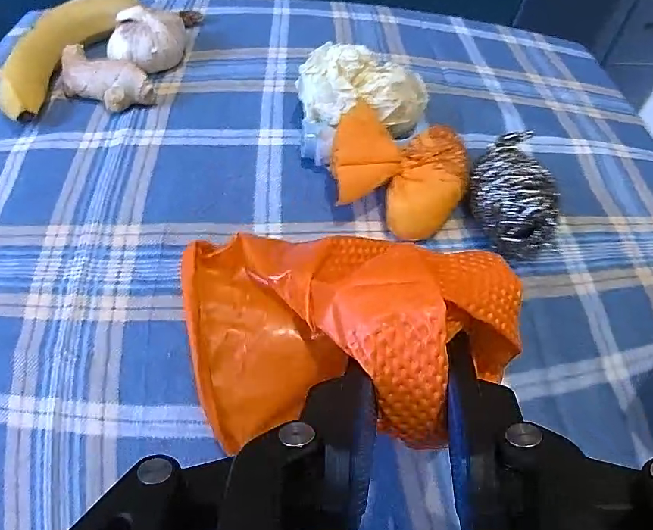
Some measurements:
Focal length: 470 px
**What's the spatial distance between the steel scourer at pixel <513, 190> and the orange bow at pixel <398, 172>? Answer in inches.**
Around 2.1 in

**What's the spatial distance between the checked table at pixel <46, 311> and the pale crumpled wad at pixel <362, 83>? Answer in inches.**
Around 7.4 in

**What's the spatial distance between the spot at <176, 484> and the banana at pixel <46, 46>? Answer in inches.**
Around 11.6 in

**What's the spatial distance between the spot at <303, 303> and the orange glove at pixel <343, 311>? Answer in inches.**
Around 0.5 in

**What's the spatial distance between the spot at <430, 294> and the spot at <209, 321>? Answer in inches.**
Around 2.4 in

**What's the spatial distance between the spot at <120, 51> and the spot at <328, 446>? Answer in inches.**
Around 10.7 in

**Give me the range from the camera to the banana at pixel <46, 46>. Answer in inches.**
Around 9.6 in

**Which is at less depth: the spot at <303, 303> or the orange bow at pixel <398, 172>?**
The spot at <303, 303>

